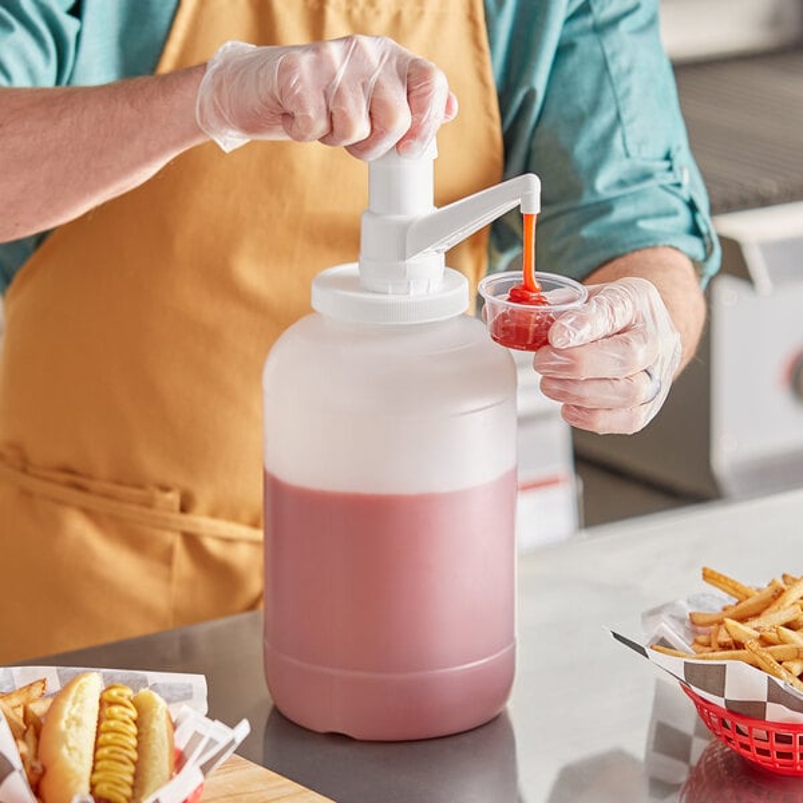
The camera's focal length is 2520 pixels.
physical length of the condiment pump at (x=392, y=481) (meters) = 0.35
the condiment pump at (x=392, y=481) physical width (meters) = 0.15
3D distance between the french fry at (x=738, y=609) and the plastic portion cup at (x=526, y=315) (meters) = 0.23
